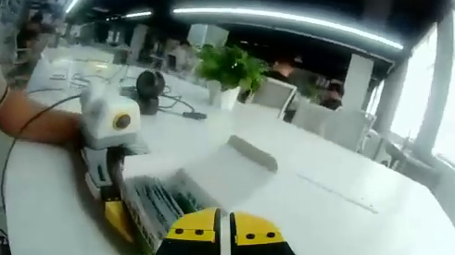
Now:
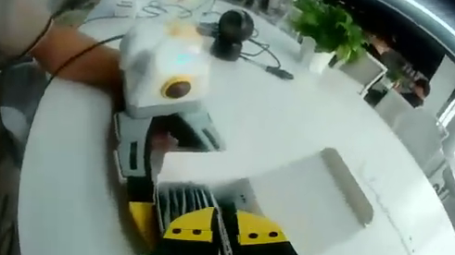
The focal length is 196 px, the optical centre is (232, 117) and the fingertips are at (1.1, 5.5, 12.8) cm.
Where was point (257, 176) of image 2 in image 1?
[190, 165]
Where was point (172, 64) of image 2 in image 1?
[118, 101]
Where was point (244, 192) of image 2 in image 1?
[183, 178]
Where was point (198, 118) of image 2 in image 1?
[138, 147]
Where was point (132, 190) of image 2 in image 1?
[104, 195]
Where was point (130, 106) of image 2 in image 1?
[92, 140]
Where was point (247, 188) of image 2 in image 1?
[184, 174]
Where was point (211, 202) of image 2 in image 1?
[164, 190]
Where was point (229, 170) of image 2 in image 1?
[171, 166]
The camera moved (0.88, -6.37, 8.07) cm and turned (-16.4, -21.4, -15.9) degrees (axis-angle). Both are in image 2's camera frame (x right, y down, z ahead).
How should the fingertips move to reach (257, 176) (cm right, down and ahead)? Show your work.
In image 1: (190, 165)
Lens distortion: small
Corrected for the turn = (190, 165) rotated by (16.4, 21.4, 15.9) degrees = (260, 105)
Disparity in y = 105 - 176 = -71 px
Pixels from centre = 105 - 117 = -12 px
Depth = (focal length * move down - pixels from centre * move ahead) / disparity = (196 * (-6.37) - (-12) * 8.07) / (-71) = (-1248.52 - (-96.84)) / (-71) = -1151.68 / (-71) = 16.2 cm
Right of the camera: about 2.1 cm
Down from the camera: about 5.1 cm
From the fingertips = (right, down, depth) - fingertips = (2.1, 5.1, 16.2) - (1.1, 5.5, 12.8) = (1.0, -0.4, 3.4) cm
Would closing now pinch that exact spot? no
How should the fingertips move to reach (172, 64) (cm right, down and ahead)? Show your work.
In image 1: (118, 101)
Lens distortion: too large to triangulate
Depth: about 14.6 cm
Right of the camera: about -4.7 cm
Down from the camera: about -4.2 cm
From the fingertips = (right, down, depth) - fingertips = (-4.7, -4.2, 14.6) - (1.1, 5.5, 12.8) = (-5.8, -9.7, 1.8) cm
Would closing now pinch that exact spot? no
